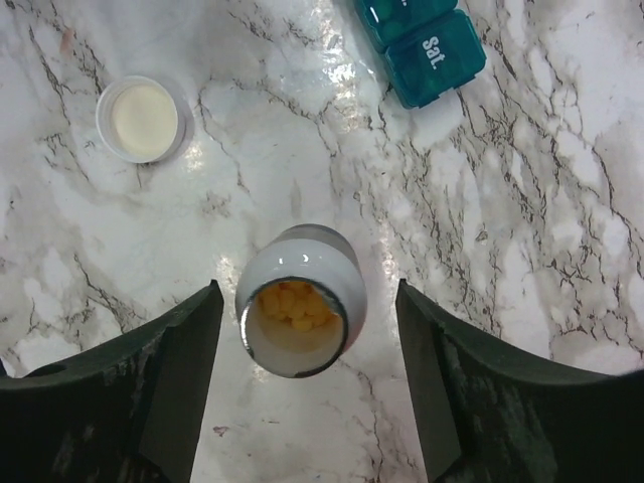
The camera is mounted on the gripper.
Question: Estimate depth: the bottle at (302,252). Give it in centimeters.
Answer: Roughly 14.4 cm from the viewpoint.

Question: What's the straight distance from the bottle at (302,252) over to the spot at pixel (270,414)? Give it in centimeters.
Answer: Roughly 12.8 cm.

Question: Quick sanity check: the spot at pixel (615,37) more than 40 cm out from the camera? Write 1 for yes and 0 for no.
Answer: 0

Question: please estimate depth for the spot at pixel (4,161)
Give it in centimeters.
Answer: About 20.0 cm from the camera.

